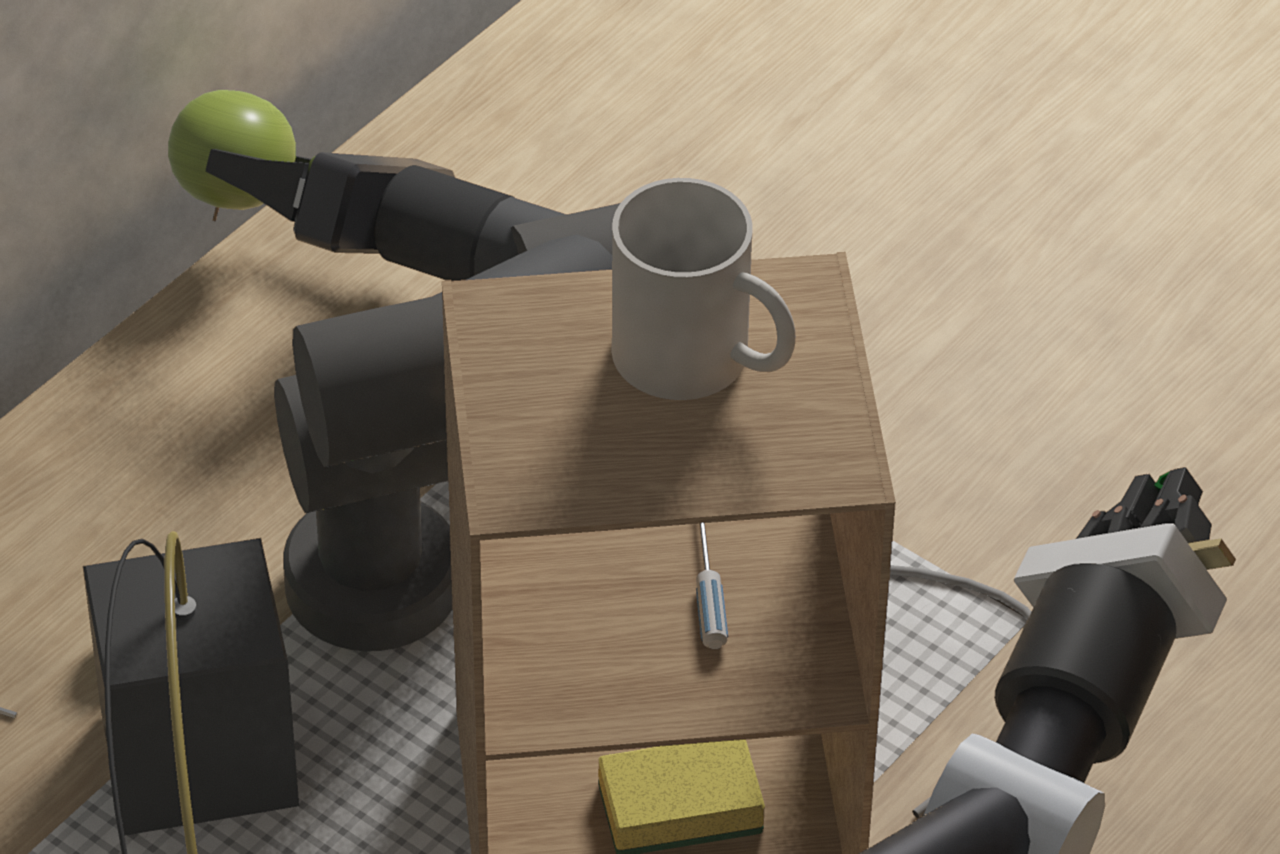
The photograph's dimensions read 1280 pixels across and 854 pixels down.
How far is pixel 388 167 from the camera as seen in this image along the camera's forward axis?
285.6 centimetres

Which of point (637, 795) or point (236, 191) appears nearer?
point (637, 795)

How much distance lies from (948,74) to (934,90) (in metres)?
0.02

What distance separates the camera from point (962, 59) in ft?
10.26

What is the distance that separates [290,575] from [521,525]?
0.46 metres

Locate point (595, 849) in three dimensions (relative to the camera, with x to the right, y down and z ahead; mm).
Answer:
(-27, 253, 2647)

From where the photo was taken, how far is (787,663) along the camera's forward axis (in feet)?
8.22

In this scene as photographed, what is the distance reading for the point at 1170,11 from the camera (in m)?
3.17

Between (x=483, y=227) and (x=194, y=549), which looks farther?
(x=483, y=227)

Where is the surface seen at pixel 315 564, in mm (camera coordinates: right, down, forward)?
(-202, 86, 2758)

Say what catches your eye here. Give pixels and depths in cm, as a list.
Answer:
- screwdriver (710, 602): 251.6 cm

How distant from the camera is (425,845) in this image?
2654mm

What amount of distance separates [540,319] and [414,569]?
0.37 meters

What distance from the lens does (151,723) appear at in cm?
258.4

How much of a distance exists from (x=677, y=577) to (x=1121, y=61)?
74.7cm

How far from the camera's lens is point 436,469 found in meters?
2.66

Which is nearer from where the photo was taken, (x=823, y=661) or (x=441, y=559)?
(x=823, y=661)

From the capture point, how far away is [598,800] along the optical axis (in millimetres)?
2672
